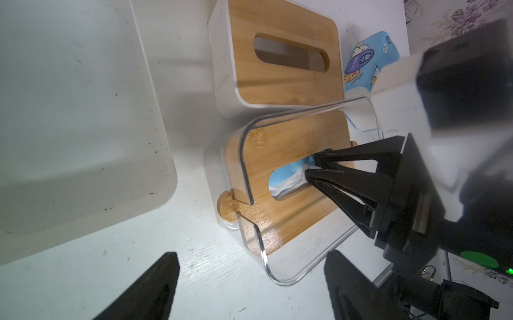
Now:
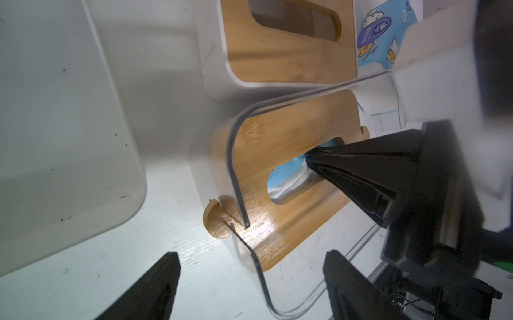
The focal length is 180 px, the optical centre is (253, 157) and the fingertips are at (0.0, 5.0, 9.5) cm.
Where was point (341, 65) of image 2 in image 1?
[329, 91]
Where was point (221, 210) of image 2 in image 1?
[232, 199]
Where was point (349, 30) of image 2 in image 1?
[336, 63]
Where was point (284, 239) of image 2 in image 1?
[283, 230]
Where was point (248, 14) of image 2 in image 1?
[253, 54]
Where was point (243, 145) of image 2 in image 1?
[250, 149]
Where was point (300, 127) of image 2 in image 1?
[297, 138]
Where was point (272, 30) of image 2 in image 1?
[272, 65]
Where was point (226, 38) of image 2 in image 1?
[236, 71]
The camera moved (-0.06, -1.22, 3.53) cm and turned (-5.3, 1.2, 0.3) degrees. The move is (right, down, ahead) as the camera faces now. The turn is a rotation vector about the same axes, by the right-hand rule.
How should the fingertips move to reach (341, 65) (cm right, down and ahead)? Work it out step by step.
In image 1: (329, 91)
Lens distortion: small
With the camera's turn undone = (329, 91) rotated by (5.3, -1.2, -0.3) degrees = (327, 72)
Shift in x = 327 - 341 = -14 px
Pixels from centre = 327 - 253 = 74 px
Depth = (focal length * move right - pixels from centre * move ahead) / shift = (180 * (-0.06) - 74 * 3.53) / (-14) = (-10.8 - 261.22) / (-14) = -272.02 / (-14) = 19.4 cm
Right of the camera: about 9.6 cm
Down from the camera: about -9.3 cm
From the fingertips = (right, down, depth) - fingertips = (9.6, -9.3, 19.4) - (0.0, 5.0, 9.5) = (9.6, -14.3, 9.9) cm
Would the fingertips close on that exact spot? no
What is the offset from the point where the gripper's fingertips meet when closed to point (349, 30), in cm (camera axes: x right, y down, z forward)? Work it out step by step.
In image 1: (336, 63)
Lens distortion: small
With the camera's turn undone = (336, 63) rotated by (5.3, -1.2, -0.3) degrees = (335, 41)
Shift in x = 335 - 349 = -14 px
Pixels from centre = 335 - 253 = 82 px
Depth = (focal length * move right - pixels from centre * move ahead) / shift = (180 * (-0.06) - 82 * 3.53) / (-14) = (-10.8 - 289.46) / (-14) = -300.26 / (-14) = 21.4 cm
Right of the camera: about 11.5 cm
Down from the camera: about -14.3 cm
From the fingertips = (right, down, depth) - fingertips = (11.5, -14.3, 21.4) - (0.0, 5.0, 9.5) = (11.5, -19.3, 11.9) cm
Would the fingertips close on that exact spot? no
